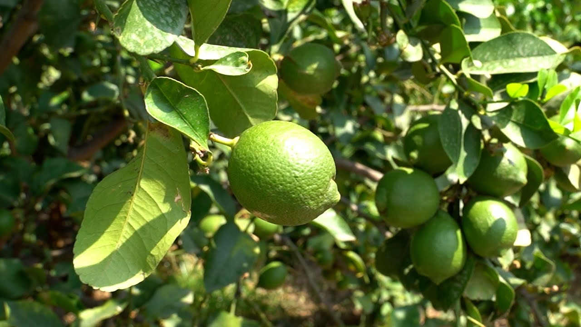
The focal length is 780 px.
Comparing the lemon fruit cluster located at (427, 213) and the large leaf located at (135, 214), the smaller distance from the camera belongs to the large leaf.
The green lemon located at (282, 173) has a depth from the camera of 455 mm.
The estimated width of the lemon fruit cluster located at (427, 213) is 140 mm.
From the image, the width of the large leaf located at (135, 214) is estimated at 55 mm.
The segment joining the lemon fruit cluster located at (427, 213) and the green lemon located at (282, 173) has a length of 179 mm.
